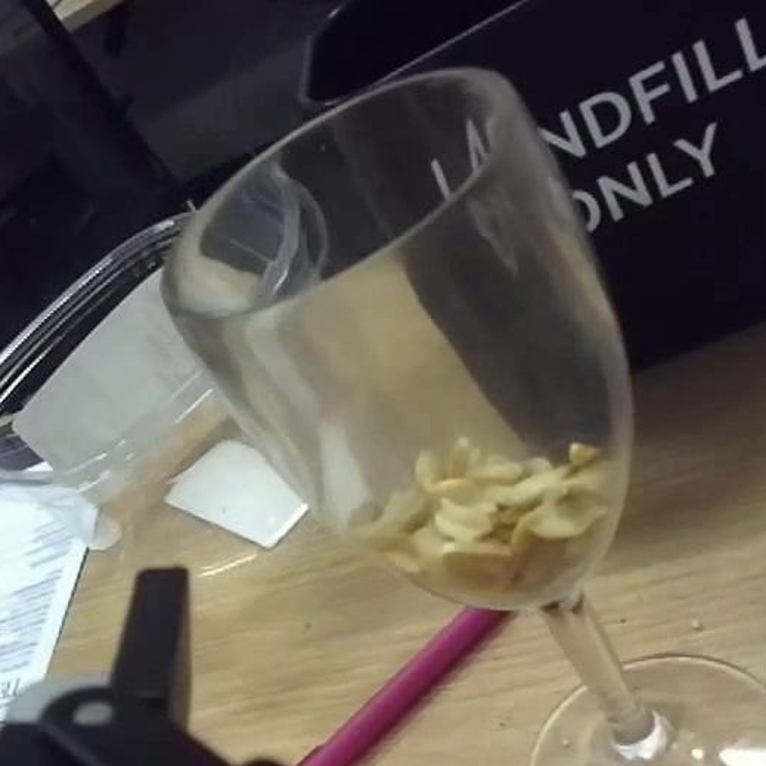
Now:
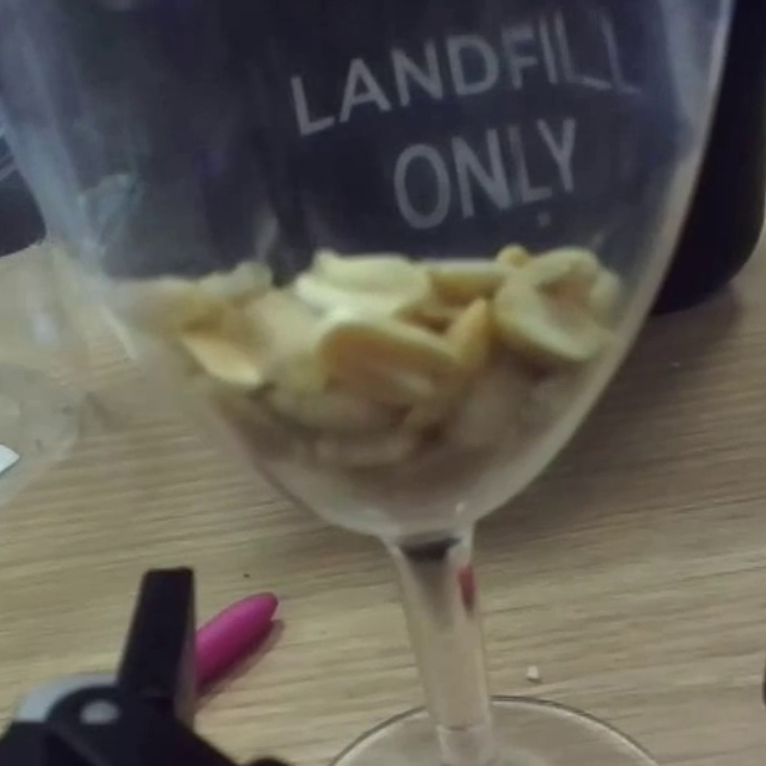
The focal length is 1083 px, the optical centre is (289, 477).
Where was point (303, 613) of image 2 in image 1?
hidden
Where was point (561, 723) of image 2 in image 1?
[715, 659]
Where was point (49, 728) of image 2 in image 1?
on the gripper
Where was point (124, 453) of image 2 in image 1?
hidden
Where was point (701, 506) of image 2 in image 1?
out of view
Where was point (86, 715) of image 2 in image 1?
on the gripper
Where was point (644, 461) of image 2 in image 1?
out of view
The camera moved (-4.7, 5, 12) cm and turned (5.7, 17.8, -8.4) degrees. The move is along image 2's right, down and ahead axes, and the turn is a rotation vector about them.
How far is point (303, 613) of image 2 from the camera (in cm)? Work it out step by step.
Same point in image 1: hidden, so can't triangulate
Depth by eye ≈ 28.7 cm
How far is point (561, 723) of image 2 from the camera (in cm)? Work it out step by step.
Same point in image 1: (715, 659)
Lens distortion: small
Without the rotation = (715, 659) rotated by (-5.7, -17.8, 8.4) degrees = (328, 791)
Parallax in x = 328 - 561 = -233 px
Pixels from centre = 328 - 289 = 39 px
Depth = (focal length * move right - pixels from centre * move ahead) / parallax = (1083 * (-4.7) - 39 * 12) / (-233) = (-5090.1 - 468) / (-233) = -5558.1 / (-233) = 23.9 cm
